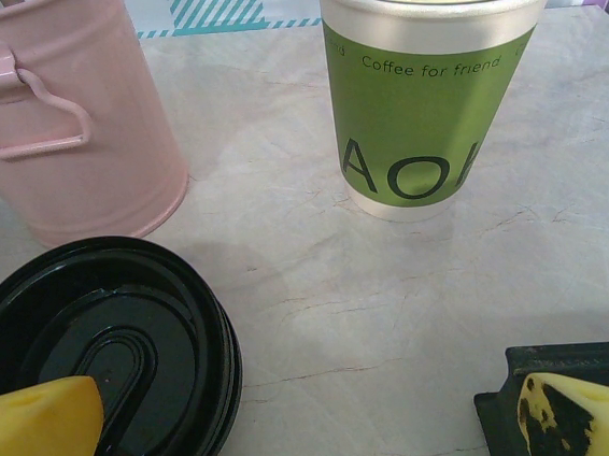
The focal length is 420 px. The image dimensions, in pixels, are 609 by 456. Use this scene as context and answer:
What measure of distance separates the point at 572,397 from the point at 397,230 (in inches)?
5.56

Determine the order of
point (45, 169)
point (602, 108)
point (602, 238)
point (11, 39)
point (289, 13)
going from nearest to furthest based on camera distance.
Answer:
point (11, 39), point (45, 169), point (602, 238), point (602, 108), point (289, 13)

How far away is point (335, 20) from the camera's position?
0.495ft

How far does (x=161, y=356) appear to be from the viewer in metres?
0.15

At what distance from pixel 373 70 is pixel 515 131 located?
5.96 inches

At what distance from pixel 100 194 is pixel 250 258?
75 mm

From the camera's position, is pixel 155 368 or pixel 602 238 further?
pixel 602 238

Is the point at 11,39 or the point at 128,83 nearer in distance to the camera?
the point at 11,39

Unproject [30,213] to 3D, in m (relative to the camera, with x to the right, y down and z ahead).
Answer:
(-0.130, -0.007, 0.199)

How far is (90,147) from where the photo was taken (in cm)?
17.5

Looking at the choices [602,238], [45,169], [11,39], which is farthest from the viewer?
[602,238]

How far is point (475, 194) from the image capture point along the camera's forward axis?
228 mm

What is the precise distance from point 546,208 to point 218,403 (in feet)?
0.62

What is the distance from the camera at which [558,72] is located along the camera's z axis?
0.989 feet

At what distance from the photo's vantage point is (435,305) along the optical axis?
0.18 m

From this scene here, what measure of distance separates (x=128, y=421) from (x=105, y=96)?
0.12 metres

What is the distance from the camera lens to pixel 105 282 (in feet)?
0.51

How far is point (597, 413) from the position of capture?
70mm

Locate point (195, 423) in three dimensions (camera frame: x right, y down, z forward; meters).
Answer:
(-0.031, 0.056, 0.119)

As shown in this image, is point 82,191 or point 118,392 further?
point 82,191

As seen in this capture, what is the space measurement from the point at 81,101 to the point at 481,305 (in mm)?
183

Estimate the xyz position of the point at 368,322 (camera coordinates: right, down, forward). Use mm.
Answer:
(28, 41, 181)

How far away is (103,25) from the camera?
0.16 metres
